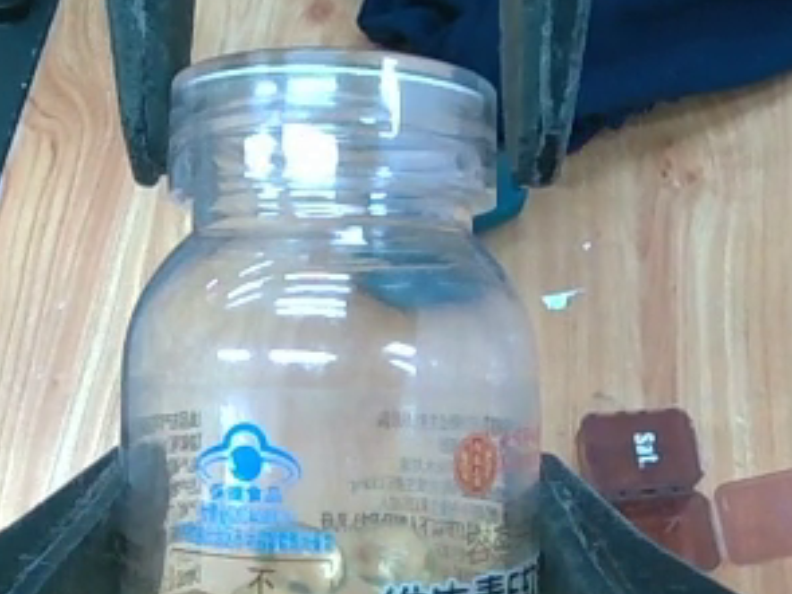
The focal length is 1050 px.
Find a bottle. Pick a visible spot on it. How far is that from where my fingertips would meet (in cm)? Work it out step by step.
Where the fingertips would meet: at (336, 481), depth ≈ 14.9 cm
Bottle: at (331, 369), depth ≈ 10.4 cm
Forward = object depth − fingertip depth = 10.4 − 14.9 = -4.5 cm
Right of the fingertips ≈ 0.1 cm
Down from the fingertips ≈ -1.7 cm
Total distance = √(forward² + right² + down²) = √((-4.5)² + 0.1² + (-1.7)²) = 4.8 cm
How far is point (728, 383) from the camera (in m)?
0.391
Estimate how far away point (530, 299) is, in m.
0.402
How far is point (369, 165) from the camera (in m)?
0.108
